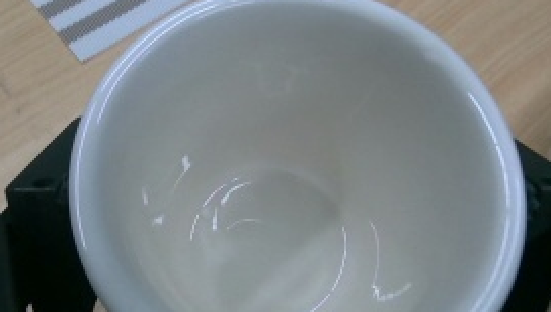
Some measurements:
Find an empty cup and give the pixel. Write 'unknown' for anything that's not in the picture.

(294, 193)

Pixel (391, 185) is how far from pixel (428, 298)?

26 mm

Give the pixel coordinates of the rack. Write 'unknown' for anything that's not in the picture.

unknown

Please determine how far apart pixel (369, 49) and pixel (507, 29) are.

205 mm

